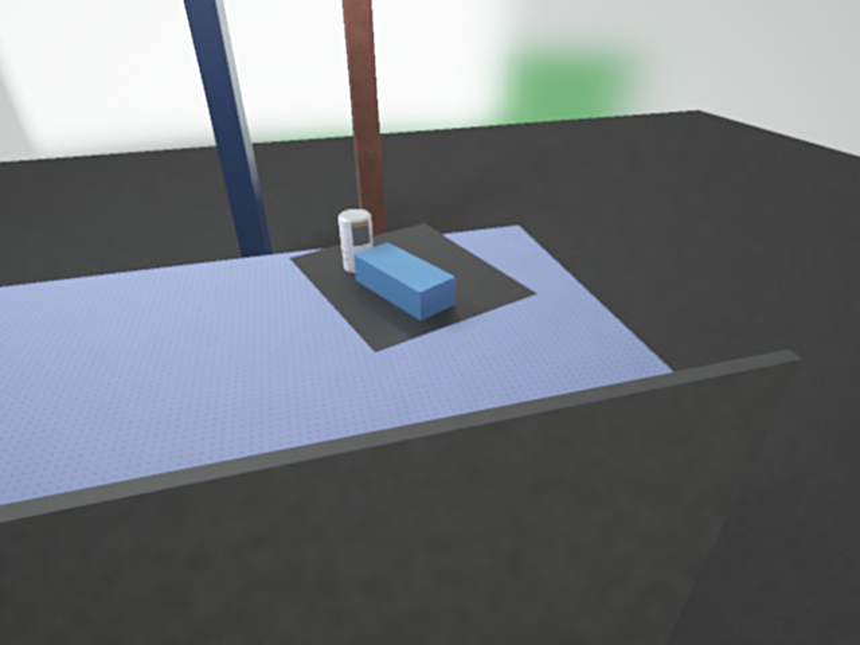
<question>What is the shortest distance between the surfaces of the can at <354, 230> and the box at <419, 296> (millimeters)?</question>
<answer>12 millimeters</answer>
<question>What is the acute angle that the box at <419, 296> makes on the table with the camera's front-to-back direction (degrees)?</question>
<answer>41°</answer>
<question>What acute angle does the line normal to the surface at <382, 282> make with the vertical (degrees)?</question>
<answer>90°</answer>
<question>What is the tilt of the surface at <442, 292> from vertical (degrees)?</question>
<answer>0°</answer>
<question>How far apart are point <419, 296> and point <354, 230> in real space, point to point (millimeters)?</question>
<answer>231 millimeters</answer>
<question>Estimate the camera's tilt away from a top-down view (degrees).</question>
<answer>57°</answer>
